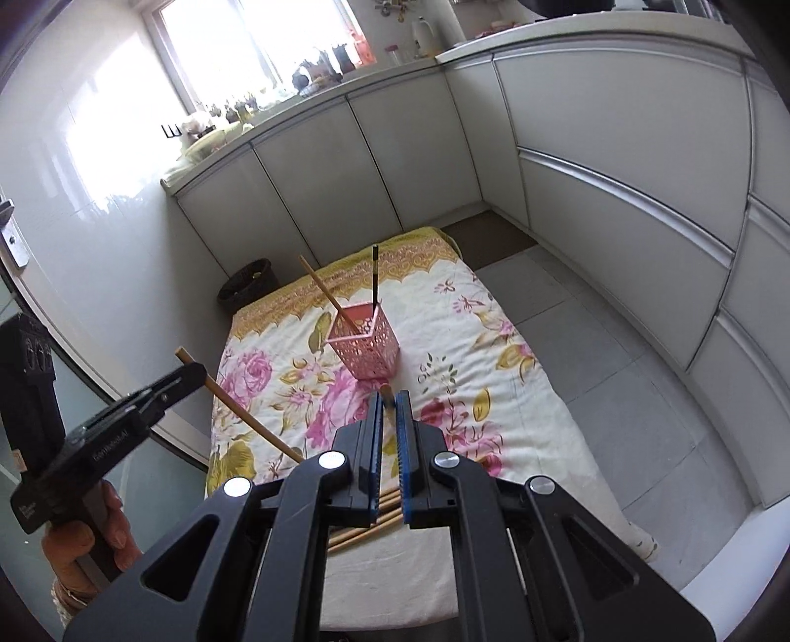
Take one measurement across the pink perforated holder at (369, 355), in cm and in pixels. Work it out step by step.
Real span ≈ 9.1 cm
Opposite edges: (339, 356), (392, 330)
Span in the image = √((392 − 339)² + (356 − 330)²) = 59 px
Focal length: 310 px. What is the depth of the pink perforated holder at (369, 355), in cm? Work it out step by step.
Distance = focal length × real span ÷ span in the image = 310 × 9.1 ÷ 59 = 47.8 cm
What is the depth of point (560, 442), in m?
0.30
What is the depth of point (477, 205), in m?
1.30
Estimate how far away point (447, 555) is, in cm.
25.7
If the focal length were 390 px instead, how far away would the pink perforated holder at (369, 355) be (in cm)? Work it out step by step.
Distance = focal length × real span ÷ span in the image = 390 × 9.1 ÷ 59 = 60.2 cm
